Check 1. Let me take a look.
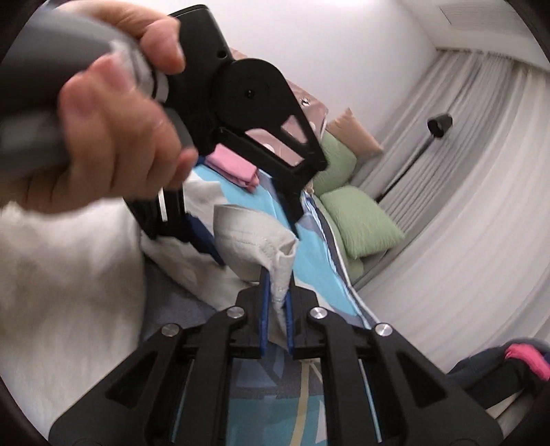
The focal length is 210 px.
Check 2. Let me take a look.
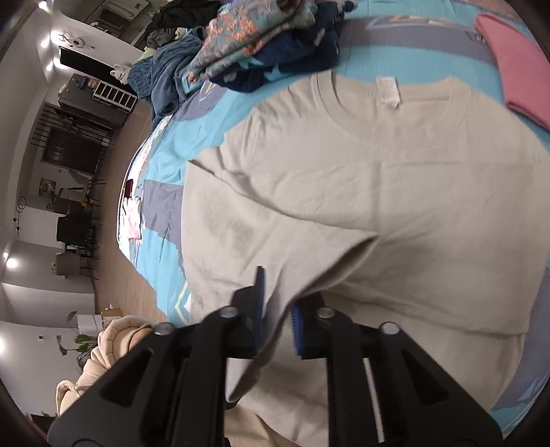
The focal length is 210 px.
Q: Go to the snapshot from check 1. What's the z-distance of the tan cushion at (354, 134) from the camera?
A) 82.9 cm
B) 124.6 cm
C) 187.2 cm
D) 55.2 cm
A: B) 124.6 cm
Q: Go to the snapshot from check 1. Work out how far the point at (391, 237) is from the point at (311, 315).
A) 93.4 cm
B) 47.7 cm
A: A) 93.4 cm
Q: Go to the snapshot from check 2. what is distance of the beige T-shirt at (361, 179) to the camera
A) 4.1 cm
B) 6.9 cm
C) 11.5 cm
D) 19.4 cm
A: D) 19.4 cm
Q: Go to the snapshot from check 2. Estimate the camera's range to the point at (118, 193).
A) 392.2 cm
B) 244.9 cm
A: B) 244.9 cm
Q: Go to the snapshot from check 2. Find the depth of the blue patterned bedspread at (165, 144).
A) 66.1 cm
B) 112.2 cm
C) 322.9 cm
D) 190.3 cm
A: A) 66.1 cm
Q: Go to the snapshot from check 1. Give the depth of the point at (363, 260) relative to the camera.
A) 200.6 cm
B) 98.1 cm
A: B) 98.1 cm
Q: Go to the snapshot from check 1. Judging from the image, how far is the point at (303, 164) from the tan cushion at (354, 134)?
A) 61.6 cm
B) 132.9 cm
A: B) 132.9 cm
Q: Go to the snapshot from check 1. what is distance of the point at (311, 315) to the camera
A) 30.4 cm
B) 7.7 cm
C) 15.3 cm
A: B) 7.7 cm
